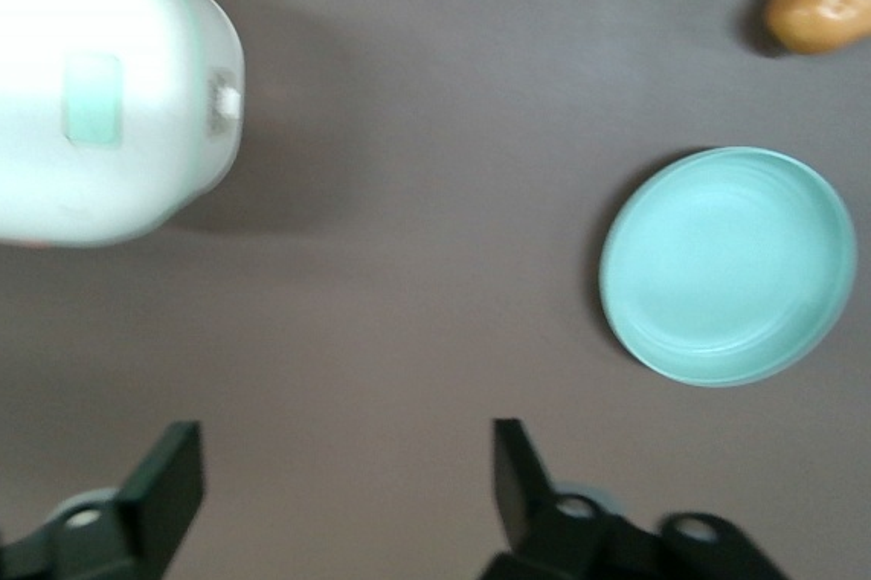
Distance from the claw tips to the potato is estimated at 442 mm.
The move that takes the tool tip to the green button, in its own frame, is 132 mm left, 107 mm up and 137 mm forward.
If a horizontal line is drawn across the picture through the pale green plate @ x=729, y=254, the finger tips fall below it.
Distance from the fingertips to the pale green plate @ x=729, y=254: 436 mm.
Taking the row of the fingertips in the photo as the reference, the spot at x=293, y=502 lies below it.
